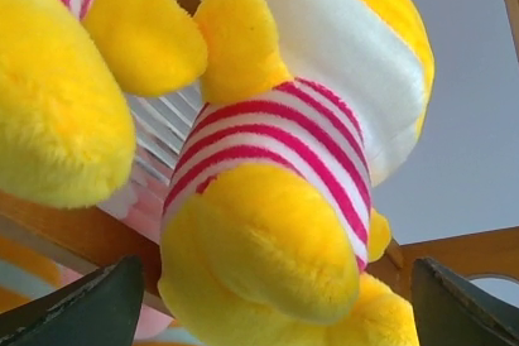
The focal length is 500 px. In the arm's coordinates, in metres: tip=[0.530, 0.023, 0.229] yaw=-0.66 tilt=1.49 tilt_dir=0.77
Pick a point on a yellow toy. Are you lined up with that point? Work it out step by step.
Yellow toy: at (318, 76)
Going straight down, the gripper lands at: (158, 291)
Error right in the image: about -0.003 m
Error up in the image: about 0.069 m
Image right, in the arm's axes = (cos(yaw), sin(yaw)) = (cos(-0.66), sin(-0.66)) = (0.790, -0.613)
Image up, in the arm's axes = (-sin(yaw), cos(yaw)) = (0.613, 0.790)
Move = error right * image right + error up * image up = -0.003 * (0.790, -0.613) + 0.069 * (0.613, 0.790) = (0.040, 0.056) m
Goal = tip + move = (0.530, 0.023) + (0.040, 0.056) = (0.570, 0.079) m
Distance to move = sqrt(0.040^2 + 0.056^2) = 0.069 m
Lined up (within 0.02 m)? 0.069 >= 0.02, so no
